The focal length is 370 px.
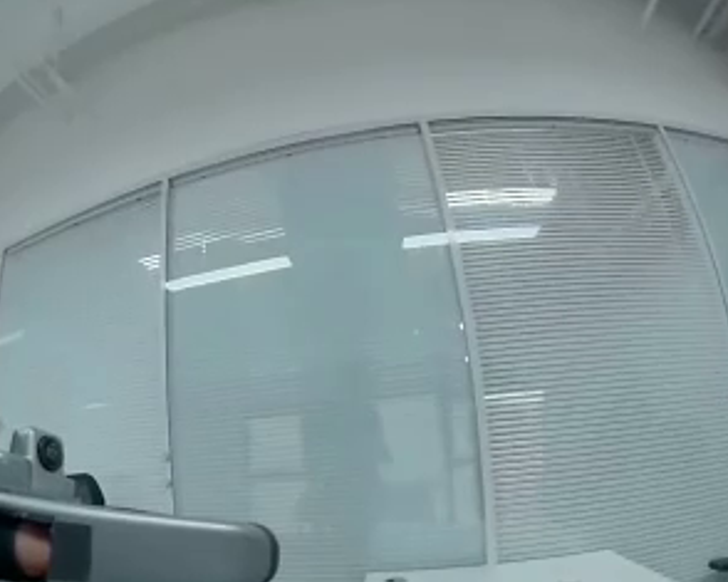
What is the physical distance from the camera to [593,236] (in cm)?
136.7

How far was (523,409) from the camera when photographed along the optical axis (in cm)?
113.9

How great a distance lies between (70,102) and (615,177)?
279.7 centimetres

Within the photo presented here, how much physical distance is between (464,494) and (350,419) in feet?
1.424

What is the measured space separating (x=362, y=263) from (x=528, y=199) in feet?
2.213

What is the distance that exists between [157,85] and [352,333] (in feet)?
5.598

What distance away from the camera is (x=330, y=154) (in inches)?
60.82

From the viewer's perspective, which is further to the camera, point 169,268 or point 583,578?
point 169,268

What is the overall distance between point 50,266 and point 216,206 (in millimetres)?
884

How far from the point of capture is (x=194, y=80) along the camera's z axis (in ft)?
5.837

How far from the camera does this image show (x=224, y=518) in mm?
1019

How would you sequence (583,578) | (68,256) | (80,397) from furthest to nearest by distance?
(68,256) > (80,397) > (583,578)

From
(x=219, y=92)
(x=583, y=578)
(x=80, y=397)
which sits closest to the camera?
(x=583, y=578)

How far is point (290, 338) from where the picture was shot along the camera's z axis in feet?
4.120

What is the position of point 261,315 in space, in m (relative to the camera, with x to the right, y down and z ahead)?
(-0.358, 0.077, 1.293)

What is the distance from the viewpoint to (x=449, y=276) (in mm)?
1319

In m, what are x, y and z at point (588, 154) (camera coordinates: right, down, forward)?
(0.911, -0.596, 1.514)

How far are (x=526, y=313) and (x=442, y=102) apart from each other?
94.0 centimetres

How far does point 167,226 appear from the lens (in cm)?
146.3

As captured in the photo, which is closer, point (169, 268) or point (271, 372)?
point (271, 372)

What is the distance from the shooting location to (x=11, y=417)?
46.55 inches

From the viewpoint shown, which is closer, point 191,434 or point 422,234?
point 191,434

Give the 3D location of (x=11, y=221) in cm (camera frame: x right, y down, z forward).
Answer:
(-183.9, -52.4, 157.5)
